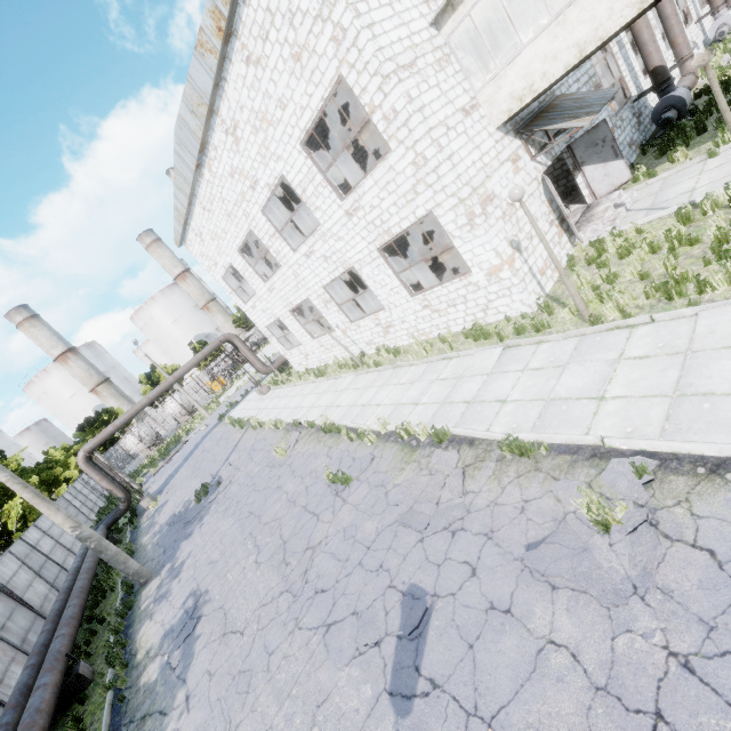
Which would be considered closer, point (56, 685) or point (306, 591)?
point (306, 591)

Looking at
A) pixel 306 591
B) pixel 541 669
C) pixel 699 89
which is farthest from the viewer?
pixel 699 89

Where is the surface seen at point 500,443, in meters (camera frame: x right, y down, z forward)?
(2.46, 1.42, 6.65)

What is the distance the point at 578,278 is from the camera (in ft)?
30.8

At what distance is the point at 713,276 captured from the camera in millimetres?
6555

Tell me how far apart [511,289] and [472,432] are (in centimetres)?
481

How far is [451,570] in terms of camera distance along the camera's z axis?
18.3ft

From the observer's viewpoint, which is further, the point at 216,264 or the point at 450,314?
the point at 216,264

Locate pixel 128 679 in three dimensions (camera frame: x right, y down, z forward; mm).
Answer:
(-5841, 7727, 9008)

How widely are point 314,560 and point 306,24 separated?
12.5m

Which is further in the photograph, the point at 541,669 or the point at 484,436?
the point at 484,436

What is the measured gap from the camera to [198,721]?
6.53 metres

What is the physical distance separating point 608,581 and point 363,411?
9.04 meters

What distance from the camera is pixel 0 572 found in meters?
16.4

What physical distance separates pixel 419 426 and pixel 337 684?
18.0 feet

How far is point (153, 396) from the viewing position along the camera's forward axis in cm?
2381

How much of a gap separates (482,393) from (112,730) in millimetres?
11043

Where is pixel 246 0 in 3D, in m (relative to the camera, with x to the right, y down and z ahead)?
(-3.04, -9.28, 9.30)

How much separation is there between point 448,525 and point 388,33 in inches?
423

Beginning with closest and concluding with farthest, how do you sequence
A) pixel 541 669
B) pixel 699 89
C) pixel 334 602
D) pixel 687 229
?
pixel 541 669 → pixel 334 602 → pixel 687 229 → pixel 699 89

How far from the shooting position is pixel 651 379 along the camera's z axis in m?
5.95

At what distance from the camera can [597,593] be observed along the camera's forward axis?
13.4 feet

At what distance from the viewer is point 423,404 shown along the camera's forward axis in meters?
10.3
